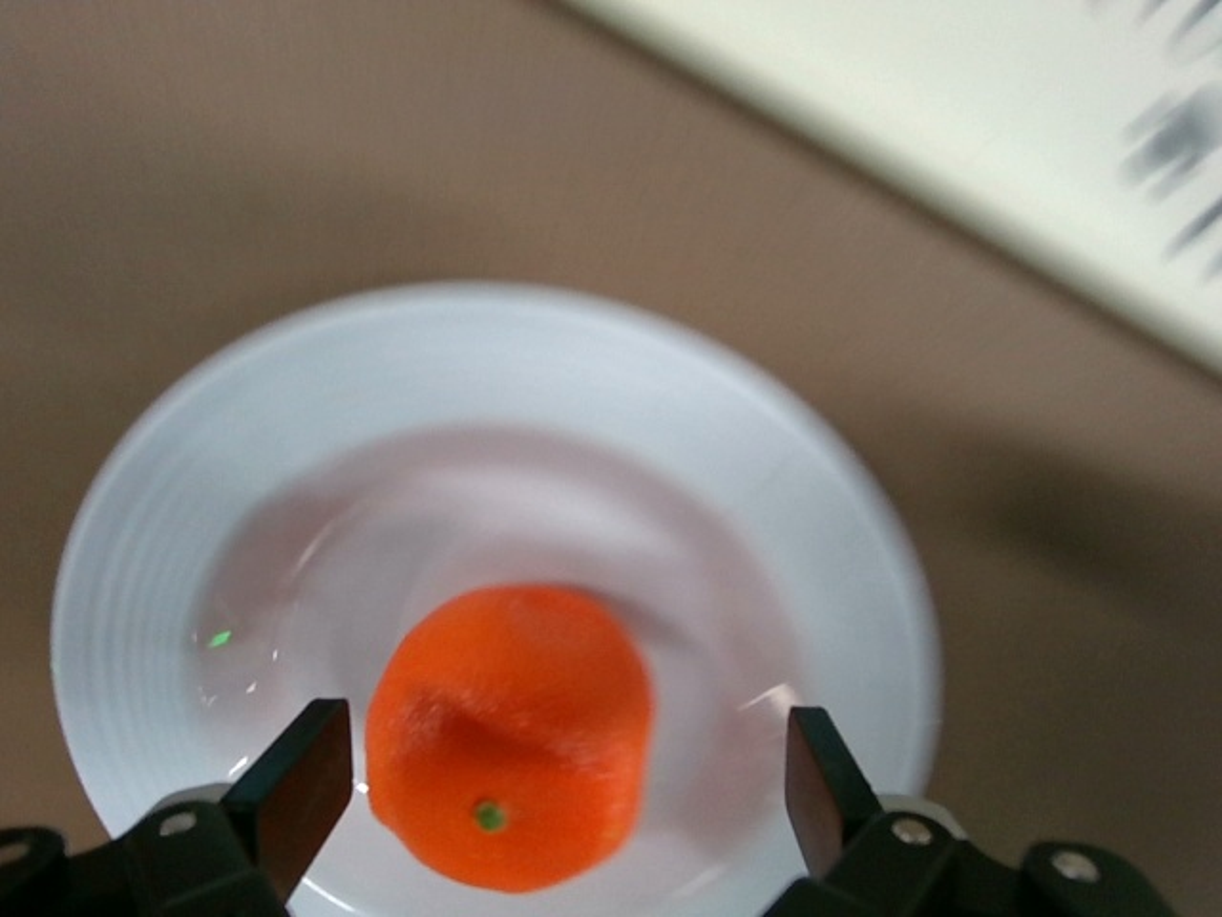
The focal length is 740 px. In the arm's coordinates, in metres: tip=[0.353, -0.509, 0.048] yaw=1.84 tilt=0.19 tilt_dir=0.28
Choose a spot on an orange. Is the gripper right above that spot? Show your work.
Orange: at (508, 736)
Where the gripper would land: (570, 746)
Gap right in the picture ≈ -0.013 m
Gap up in the picture ≈ 0.007 m
Picture right, in the arm's axes = (cos(yaw), sin(yaw)) = (cos(1.84), sin(1.84)) = (-0.266, 0.964)
Picture up, in the arm's axes = (-sin(yaw), cos(yaw)) = (-0.964, -0.266)
Move = gap right × picture right + gap up × picture up = -0.013 × (-0.266, 0.964) + 0.007 × (-0.964, -0.266) = (-0.003, -0.014) m
Goal = tip + move = (0.353, -0.509) + (-0.003, -0.014) = (0.350, -0.523) m
Length of the move = √((-0.003)² + (-0.014)²) = 0.014 m
Lined up (within 0.02 m)? 0.014 < 0.02, so yes
